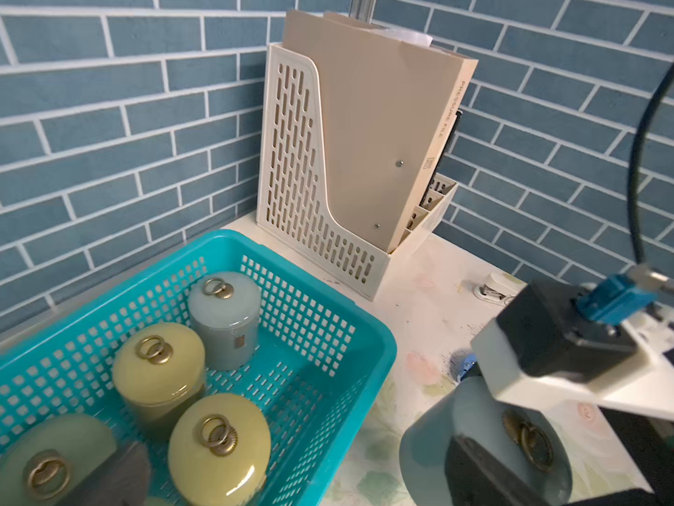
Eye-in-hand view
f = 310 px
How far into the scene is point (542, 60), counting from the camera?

Point (542, 60) sits about 551 mm away.

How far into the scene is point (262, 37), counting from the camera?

Point (262, 37) sits about 483 mm away.

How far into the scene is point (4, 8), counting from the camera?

Point (4, 8) sits about 246 mm away.

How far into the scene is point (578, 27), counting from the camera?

Point (578, 27) sits about 517 mm away.

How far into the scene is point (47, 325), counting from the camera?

Point (47, 325) sits about 351 mm away.

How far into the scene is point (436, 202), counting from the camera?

Point (436, 202) sits about 647 mm away.

